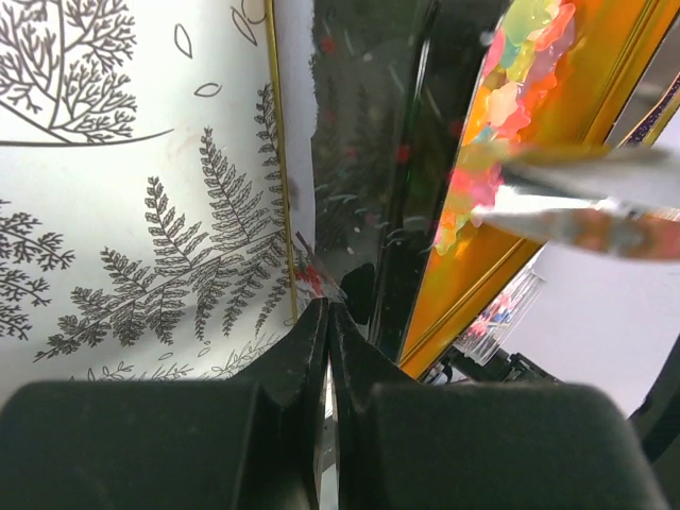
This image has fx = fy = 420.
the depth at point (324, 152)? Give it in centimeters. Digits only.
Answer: 11.1
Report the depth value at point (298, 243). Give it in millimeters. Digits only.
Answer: 151
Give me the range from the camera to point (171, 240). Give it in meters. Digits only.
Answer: 0.114
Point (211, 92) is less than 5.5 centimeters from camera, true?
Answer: no
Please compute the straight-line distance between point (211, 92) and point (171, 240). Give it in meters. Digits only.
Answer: 0.041
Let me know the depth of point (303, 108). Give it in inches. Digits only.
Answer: 4.2
